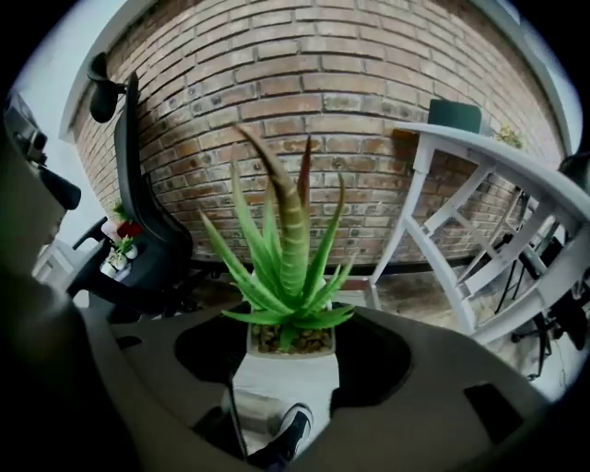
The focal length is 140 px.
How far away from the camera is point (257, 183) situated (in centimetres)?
48.2

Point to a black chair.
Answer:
[138, 213]

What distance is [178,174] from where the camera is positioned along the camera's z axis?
0.463 meters

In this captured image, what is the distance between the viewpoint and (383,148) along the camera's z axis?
0.357m

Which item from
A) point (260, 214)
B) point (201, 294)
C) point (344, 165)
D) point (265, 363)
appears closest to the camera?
point (265, 363)

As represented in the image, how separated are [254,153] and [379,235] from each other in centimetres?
61.3

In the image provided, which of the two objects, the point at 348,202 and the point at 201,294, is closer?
the point at 348,202

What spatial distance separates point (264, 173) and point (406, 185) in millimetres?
522

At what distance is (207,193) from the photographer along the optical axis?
0.516 metres

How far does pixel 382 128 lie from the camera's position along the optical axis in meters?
0.319

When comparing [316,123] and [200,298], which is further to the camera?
[200,298]

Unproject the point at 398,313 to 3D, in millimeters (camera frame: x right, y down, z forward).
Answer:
(556, 416, 573)

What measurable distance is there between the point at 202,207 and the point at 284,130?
477 millimetres

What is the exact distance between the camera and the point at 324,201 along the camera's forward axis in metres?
0.506

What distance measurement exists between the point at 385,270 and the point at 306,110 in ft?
2.862

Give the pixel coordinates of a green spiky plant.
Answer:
(284, 268)

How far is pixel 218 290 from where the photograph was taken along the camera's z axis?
770 mm

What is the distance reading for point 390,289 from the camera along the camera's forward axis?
679 millimetres

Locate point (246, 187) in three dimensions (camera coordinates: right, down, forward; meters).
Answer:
(-0.172, -0.176, 0.492)
